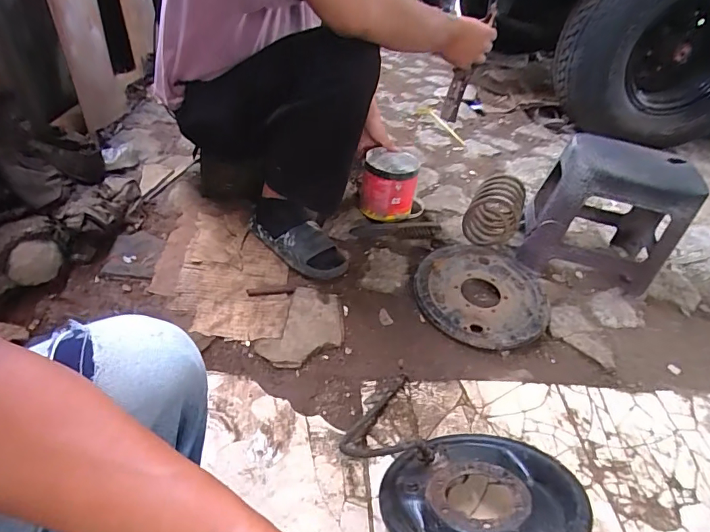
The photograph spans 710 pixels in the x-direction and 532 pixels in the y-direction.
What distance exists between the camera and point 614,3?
1400mm

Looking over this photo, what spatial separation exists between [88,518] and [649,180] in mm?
1153

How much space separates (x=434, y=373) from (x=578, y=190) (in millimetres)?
524

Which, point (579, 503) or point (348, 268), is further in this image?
point (348, 268)

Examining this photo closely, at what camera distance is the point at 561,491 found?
0.643 m

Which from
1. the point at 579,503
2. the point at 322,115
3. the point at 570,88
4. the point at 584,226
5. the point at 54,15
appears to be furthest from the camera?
the point at 570,88

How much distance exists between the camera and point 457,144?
174.0 centimetres

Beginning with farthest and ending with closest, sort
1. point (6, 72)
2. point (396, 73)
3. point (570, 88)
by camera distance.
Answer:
point (396, 73) > point (570, 88) > point (6, 72)

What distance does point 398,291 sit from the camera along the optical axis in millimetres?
1089

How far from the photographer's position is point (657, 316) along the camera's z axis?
3.741ft

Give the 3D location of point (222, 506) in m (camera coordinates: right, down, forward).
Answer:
(-0.076, 0.138, 0.258)

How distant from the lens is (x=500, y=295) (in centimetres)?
110.2

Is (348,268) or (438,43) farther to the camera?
(348,268)

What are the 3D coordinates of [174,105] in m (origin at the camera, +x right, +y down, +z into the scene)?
(-0.405, -0.360, 1.001)

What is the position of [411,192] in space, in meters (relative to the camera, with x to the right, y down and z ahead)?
(0.148, -0.194, 1.223)

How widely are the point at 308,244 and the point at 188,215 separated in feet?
1.098

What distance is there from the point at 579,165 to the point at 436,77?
1.389 meters

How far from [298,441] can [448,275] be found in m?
0.546

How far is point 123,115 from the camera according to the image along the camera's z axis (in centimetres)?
145.7

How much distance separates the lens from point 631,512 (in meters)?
0.776

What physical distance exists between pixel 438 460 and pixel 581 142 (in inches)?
31.27

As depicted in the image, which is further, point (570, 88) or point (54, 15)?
point (570, 88)

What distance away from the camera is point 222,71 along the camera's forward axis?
3.106 feet
